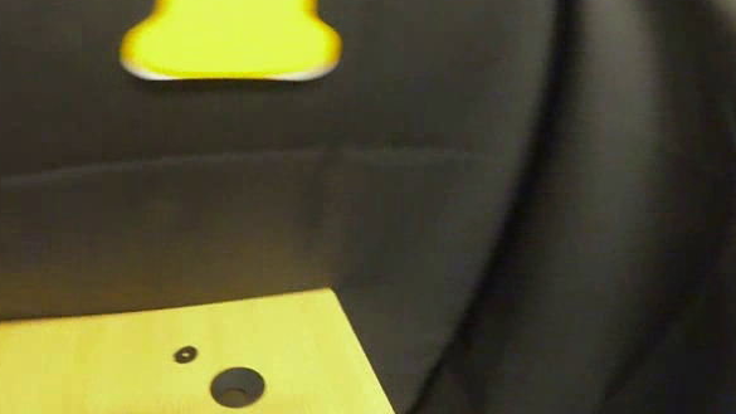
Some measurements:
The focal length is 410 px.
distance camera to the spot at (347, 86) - 0.308 m
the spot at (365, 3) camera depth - 0.272 m
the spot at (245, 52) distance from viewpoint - 0.255 m
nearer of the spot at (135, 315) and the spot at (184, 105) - the spot at (184, 105)
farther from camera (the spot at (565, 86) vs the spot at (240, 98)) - the spot at (565, 86)
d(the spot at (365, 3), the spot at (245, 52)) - 0.101 m
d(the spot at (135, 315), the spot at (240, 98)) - 0.305 m
